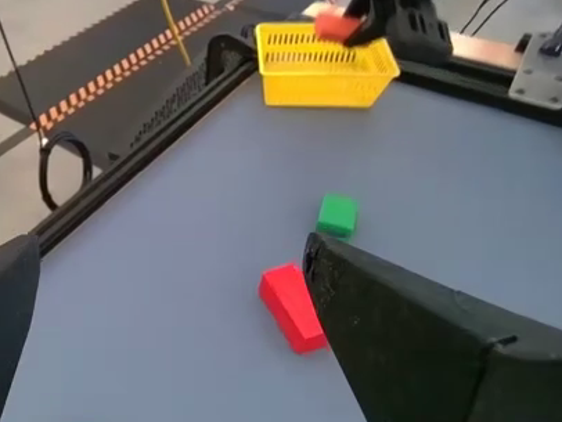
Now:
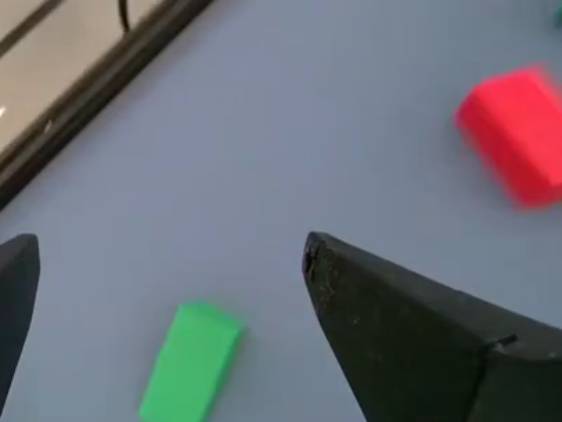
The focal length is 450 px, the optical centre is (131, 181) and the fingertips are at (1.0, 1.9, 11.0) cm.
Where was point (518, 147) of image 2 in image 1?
[288, 314]
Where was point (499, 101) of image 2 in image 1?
[277, 283]
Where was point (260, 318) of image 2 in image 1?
out of view
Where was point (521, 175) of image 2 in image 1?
[290, 332]
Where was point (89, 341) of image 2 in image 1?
out of view
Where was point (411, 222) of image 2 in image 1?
[228, 365]
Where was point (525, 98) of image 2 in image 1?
[290, 282]
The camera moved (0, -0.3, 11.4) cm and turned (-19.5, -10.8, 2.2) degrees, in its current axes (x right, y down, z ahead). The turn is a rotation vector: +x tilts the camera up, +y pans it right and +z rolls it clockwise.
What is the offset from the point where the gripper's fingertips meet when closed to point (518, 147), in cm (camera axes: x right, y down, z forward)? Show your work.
Match in image 1: (288, 314)
Lens distortion: small
With the camera's turn undone = (288, 314) rotated by (19.5, 10.8, -2.2) degrees = (385, 153)
Parallax in x = 385 - 518 = -133 px
Pixels from centre = 385 - 131 = 254 px
Depth = (focal length * move right - pixels from centre * move ahead) / parallax = (450 * 0 - 254 * 11.4) / (-133) = (0 - 2895.6) / (-133) = -2895.6 / (-133) = 21.8 cm
Right of the camera: about 19.1 cm
Down from the camera: about -1.7 cm
Offset = (right, down, depth) - fingertips = (19.1, -1.7, 21.8) - (1.0, 1.9, 11.0) = (18.1, -3.6, 10.8) cm
Between the fingers? no
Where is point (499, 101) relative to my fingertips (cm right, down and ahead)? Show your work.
Match in image 1: (277, 283)
Lens distortion: small
With the camera's turn undone = (277, 283) rotated by (19.5, 10.8, -2.2) degrees = (376, 122)
Parallax in x = 376 - 499 = -123 px
Pixels from centre = 376 - 131 = 245 px
Depth = (focal length * move right - pixels from centre * move ahead) / parallax = (450 * 0 - 245 * 11.4) / (-123) = (0 - 2793) / (-123) = -2793 / (-123) = 22.7 cm
Right of the camera: about 18.9 cm
Down from the camera: about -4.1 cm
Offset = (right, down, depth) - fingertips = (18.9, -4.1, 22.7) - (1.0, 1.9, 11.0) = (17.9, -6.0, 11.7) cm
Between the fingers? no
